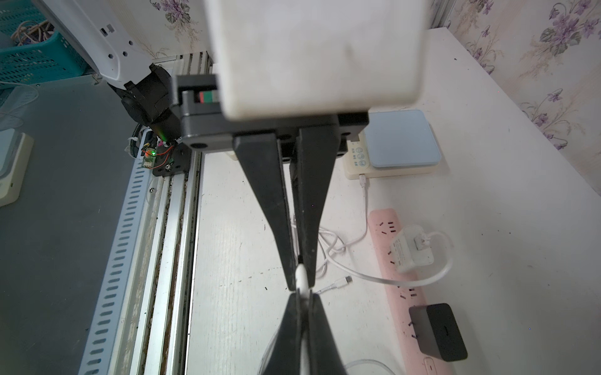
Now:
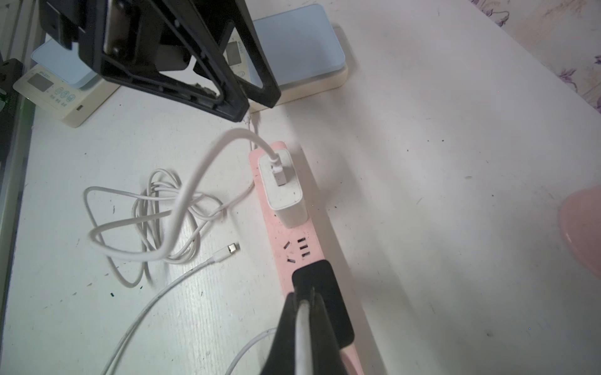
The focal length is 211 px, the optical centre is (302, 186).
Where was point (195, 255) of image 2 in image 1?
[324, 274]
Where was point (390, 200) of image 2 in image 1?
[468, 269]
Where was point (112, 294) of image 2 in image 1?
[265, 288]
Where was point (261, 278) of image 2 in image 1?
[371, 304]
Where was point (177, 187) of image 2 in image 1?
hidden
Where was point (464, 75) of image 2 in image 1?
[528, 185]
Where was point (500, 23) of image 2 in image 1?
[558, 147]
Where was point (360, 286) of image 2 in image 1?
hidden
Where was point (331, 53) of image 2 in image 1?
[430, 151]
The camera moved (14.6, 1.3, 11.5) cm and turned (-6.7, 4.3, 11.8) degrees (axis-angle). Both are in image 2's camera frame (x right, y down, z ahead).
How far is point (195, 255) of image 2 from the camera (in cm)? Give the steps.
Match in image 1: (324, 274)
Lens distortion: small
With the camera's turn undone = (324, 274) rotated by (6.7, -4.3, -11.8) degrees = (322, 241)
Parallax in x = 322 − 195 = 127 px
Pixels from centre = 322 − 302 = 20 px
Depth = (focal length × move right − pixels from centre × move ahead) / parallax = (211 × 14.6 − 20 × 11.5) / 127 = (3080.6 − 230) / 127 = 2850.6 / 127 = 22.4 cm
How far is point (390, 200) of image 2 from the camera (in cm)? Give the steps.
Match in image 1: (468, 269)
Lens distortion: small
With the camera's turn undone = (468, 269) rotated by (6.7, -4.3, -11.8) degrees = (449, 207)
Parallax in x = 449 − 390 = 59 px
Pixels from centre = 449 − 302 = 147 px
Depth = (focal length × move right − pixels from centre × move ahead) / parallax = (211 × 14.6 − 147 × 11.5) / 59 = (3080.6 − 1690.5) / 59 = 1390.1 / 59 = 23.6 cm
